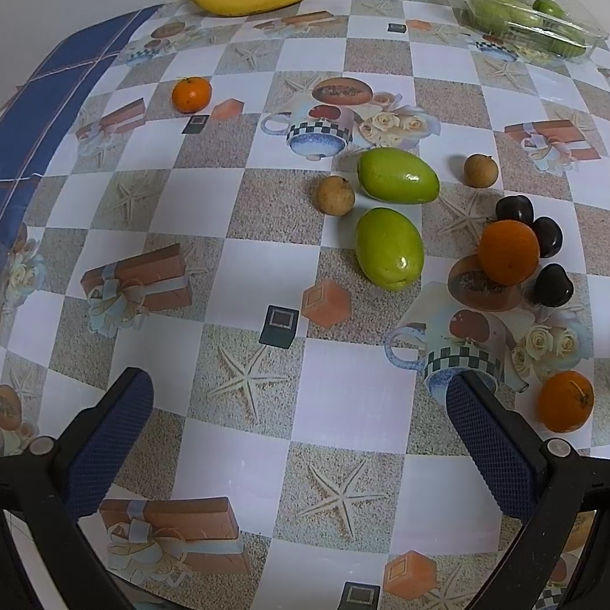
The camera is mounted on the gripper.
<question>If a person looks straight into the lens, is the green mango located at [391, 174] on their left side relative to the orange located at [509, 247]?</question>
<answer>no</answer>
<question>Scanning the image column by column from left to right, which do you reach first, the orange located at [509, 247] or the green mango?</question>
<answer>the green mango</answer>
